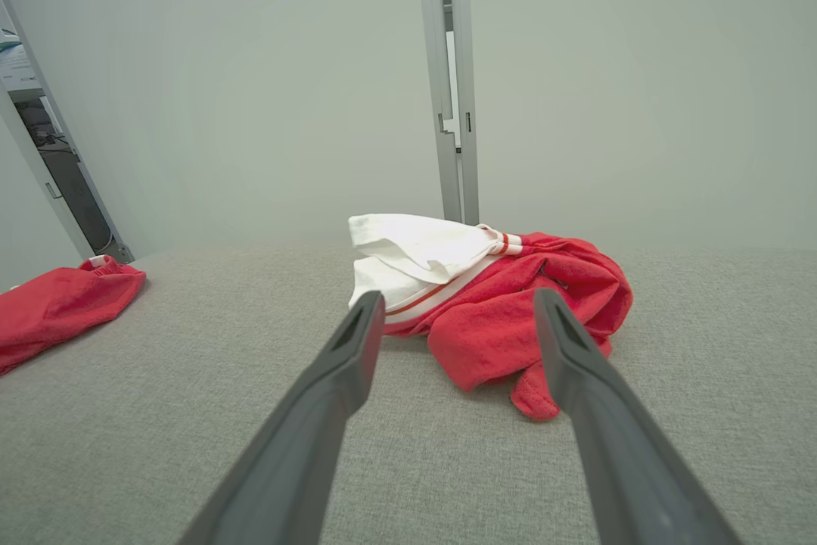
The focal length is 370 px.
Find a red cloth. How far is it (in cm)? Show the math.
Position in the image: (480, 328)
Endpoints: (463, 389), (589, 243)
Span in the image = √((589 - 463)² + (389 - 243)²) = 193 px
Real span ≈ 13.7 cm
Distance = focal length · real span / span in the image = 370 · 13.7 / 193 = 26.3 cm
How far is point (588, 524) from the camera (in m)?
0.187
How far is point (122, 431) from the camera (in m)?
0.267
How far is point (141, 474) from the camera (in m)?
0.238
